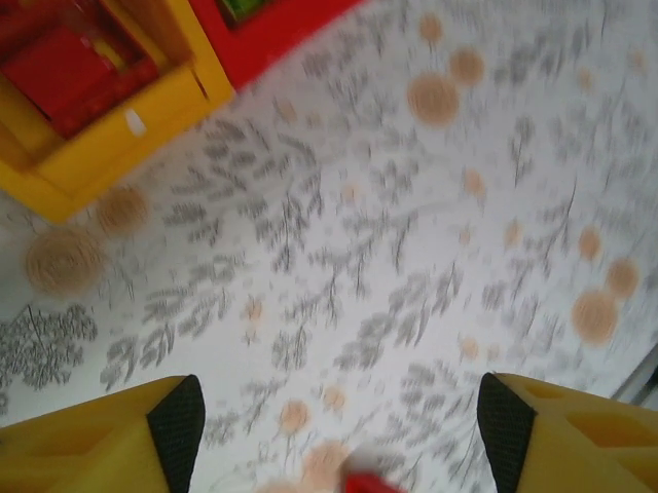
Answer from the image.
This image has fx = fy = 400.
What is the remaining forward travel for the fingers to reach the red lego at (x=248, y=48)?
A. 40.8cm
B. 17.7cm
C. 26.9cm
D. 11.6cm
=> B
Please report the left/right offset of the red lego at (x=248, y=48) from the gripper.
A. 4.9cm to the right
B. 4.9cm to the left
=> B
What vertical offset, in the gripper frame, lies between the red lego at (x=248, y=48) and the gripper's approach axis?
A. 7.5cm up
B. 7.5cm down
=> A
